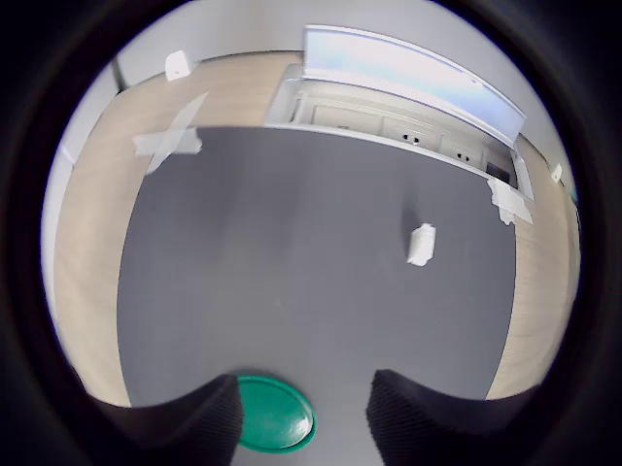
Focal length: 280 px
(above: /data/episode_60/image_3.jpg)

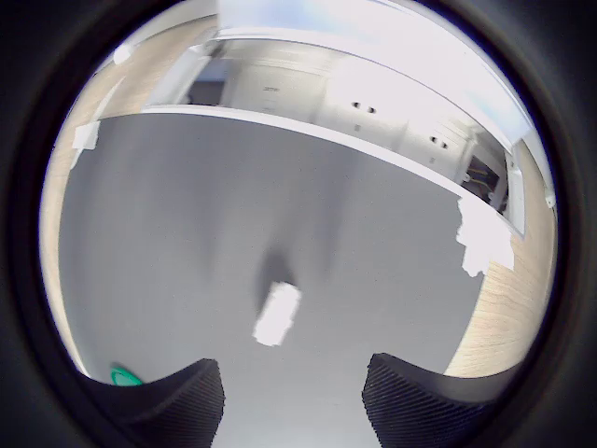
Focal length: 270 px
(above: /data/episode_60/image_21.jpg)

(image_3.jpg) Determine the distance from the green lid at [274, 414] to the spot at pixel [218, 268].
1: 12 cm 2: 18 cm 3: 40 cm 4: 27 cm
1: 12 cm
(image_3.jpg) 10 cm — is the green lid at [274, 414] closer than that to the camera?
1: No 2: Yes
1: No
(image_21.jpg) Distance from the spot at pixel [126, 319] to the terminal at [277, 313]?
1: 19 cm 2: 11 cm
2: 11 cm
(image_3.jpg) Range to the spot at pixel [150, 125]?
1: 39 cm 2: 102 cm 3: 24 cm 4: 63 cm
3: 24 cm
